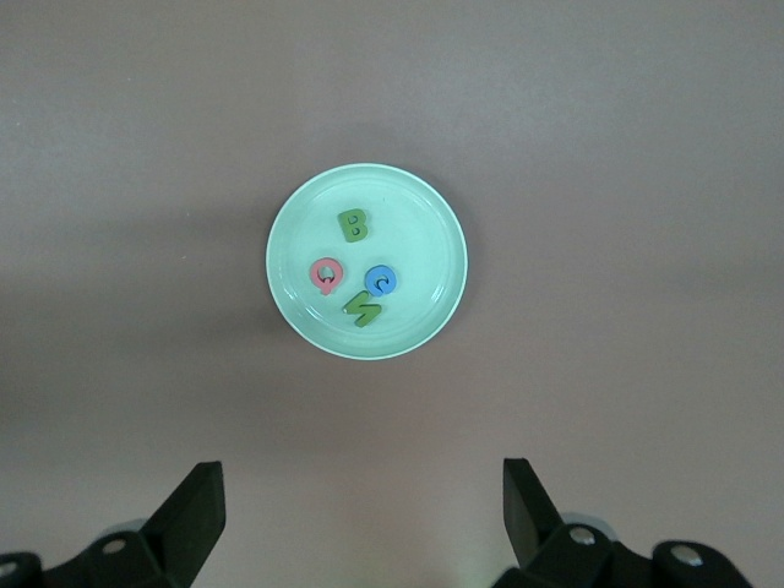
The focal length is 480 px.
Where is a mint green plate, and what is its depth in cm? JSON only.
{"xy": [409, 233], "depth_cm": 48.1}
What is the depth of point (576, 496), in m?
0.576
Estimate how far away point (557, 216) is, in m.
0.481
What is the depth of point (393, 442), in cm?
55.4
